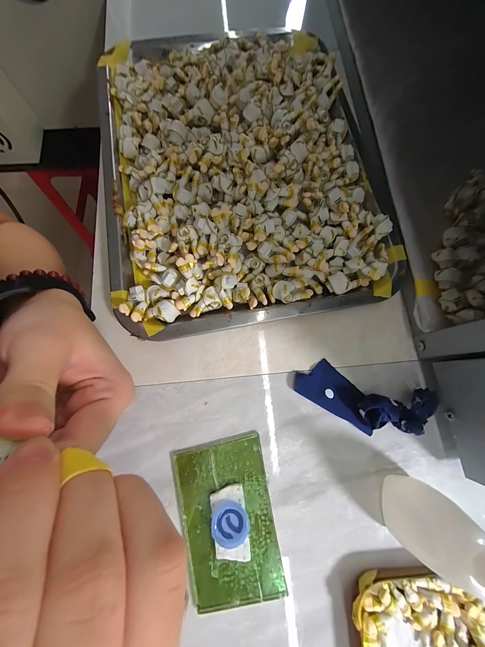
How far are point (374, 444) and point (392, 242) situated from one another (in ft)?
0.583

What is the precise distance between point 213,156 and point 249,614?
36.0cm

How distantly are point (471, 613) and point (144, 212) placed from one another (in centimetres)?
37.7

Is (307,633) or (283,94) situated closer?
(307,633)

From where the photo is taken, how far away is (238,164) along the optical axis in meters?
0.216

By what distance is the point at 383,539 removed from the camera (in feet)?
0.571

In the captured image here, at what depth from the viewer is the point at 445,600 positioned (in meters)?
0.157

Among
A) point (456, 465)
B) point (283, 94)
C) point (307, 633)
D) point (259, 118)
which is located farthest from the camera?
point (283, 94)

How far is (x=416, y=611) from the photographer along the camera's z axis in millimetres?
158

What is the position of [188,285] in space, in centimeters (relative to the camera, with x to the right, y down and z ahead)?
(-4.3, -3.0, 18.5)

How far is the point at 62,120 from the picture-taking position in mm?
450

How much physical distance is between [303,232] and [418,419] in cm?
17.9

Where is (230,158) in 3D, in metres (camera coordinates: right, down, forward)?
(-0.011, -0.152, 0.214)

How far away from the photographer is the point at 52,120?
0.447 metres

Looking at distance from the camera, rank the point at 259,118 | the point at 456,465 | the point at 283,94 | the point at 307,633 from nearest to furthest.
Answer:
the point at 307,633 < the point at 456,465 < the point at 259,118 < the point at 283,94

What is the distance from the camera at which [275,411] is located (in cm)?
19.7

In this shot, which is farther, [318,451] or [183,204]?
[183,204]

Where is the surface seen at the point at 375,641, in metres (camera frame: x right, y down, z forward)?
(0.090, 0.213, 0.155)

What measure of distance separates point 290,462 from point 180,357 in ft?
0.413

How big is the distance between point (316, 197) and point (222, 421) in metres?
0.218

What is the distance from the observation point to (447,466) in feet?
0.615

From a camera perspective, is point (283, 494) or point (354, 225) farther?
point (354, 225)

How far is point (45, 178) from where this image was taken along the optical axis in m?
0.640
